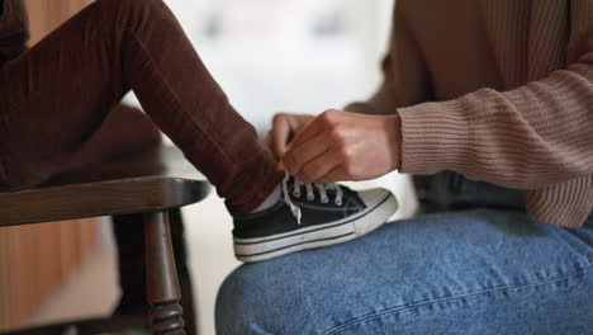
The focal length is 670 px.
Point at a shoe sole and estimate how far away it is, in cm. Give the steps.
Location: (316, 234)
Edges: (236, 256), (397, 208)
Span in the image = sqrt((397 - 236)^2 + (256 - 208)^2) = 168 px
Actual span: about 18.1 cm
Depth = focal length * actual span / span in the image = 670 * 18.1 / 168 = 72.2 cm
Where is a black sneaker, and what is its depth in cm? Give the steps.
Location: (311, 220)
Edges: (233, 239), (394, 198)
Span in the image = sqrt((394 - 233)^2 + (239 - 198)^2) = 166 px
Actual span: about 17.9 cm
Depth = focal length * actual span / span in the image = 670 * 17.9 / 166 = 72.2 cm
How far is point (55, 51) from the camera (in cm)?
71.8
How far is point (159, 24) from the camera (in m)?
0.695
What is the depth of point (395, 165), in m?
0.639
